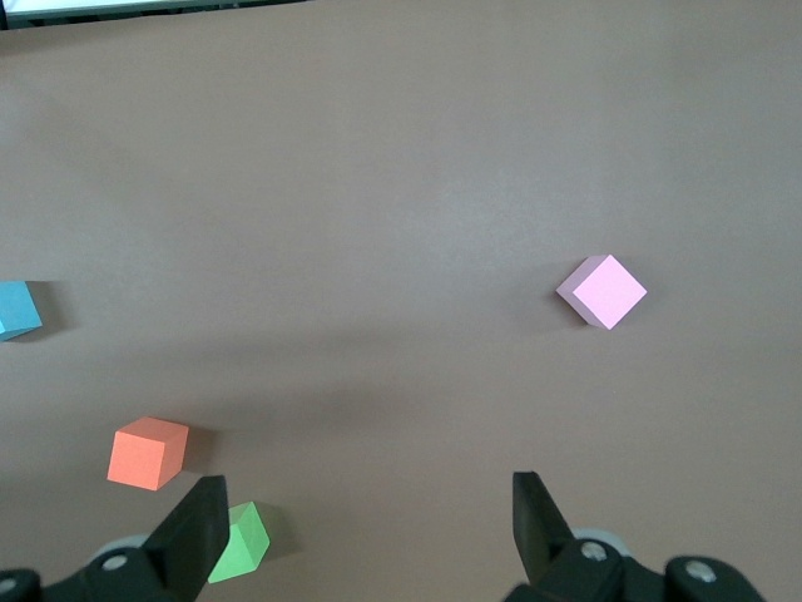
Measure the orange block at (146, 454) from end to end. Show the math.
Actual size ≈ 8.4 cm
Endpoints: (141, 487), (154, 417)
Size in the image = sqrt((154 - 141)^2 + (487 - 417)^2) = 71 px
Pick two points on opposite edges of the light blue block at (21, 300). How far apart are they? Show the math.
Actual size ≈ 6.7 cm
Endpoints: (21, 281), (21, 334)
Size in the image = 334 - 281 = 53 px
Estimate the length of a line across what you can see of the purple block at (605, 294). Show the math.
Actual size ≈ 7.3 cm
Endpoints: (579, 268), (625, 314)
Size in the image = sqrt((625 - 579)^2 + (314 - 268)^2) = 65 px
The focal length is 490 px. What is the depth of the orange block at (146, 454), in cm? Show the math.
Depth = focal length * actual size / size in the image = 490 * 8.4 / 71 = 58.0 cm
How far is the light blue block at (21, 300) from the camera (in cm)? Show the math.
Depth = focal length * actual size / size in the image = 490 * 6.7 / 53 = 61.9 cm
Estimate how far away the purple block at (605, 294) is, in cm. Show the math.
Depth = focal length * actual size / size in the image = 490 * 7.3 / 65 = 55.0 cm
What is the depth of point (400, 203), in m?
0.60
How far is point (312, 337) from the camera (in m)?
0.61
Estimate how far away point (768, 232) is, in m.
0.59
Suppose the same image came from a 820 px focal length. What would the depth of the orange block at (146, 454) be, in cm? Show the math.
Depth = focal length * actual size / size in the image = 820 * 8.4 / 71 = 97.0 cm
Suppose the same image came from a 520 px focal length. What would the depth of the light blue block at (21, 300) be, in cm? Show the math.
Depth = focal length * actual size / size in the image = 520 * 6.7 / 53 = 65.7 cm
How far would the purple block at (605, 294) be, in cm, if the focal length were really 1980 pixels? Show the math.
Depth = focal length * actual size / size in the image = 1980 * 7.3 / 65 = 222.4 cm
